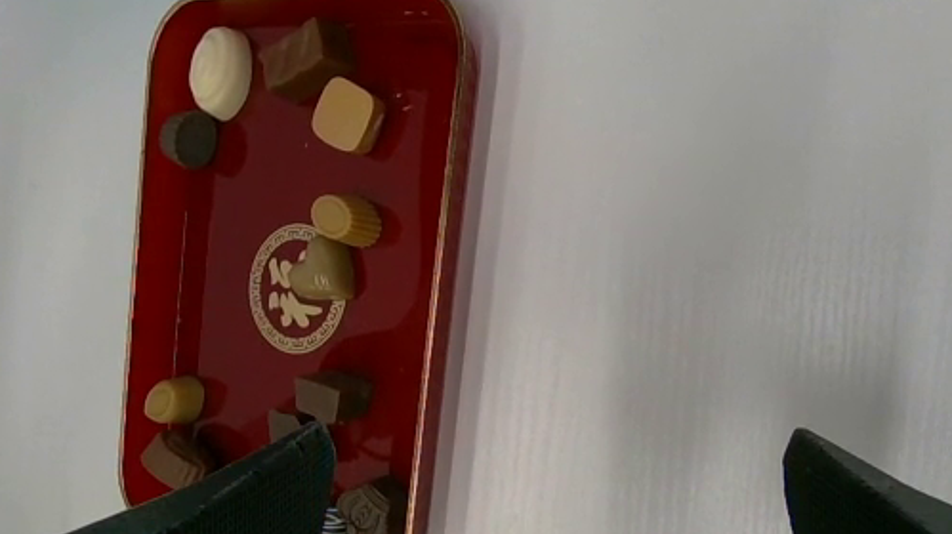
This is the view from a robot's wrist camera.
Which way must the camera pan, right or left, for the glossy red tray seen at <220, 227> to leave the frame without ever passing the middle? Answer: right
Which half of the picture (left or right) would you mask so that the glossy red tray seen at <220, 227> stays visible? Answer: right
